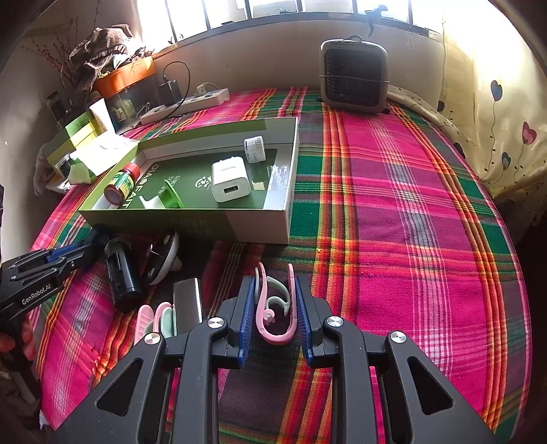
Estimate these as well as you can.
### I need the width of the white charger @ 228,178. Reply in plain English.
It's about 31mm across.

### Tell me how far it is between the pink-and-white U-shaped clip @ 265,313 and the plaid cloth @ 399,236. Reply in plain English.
roughly 114mm

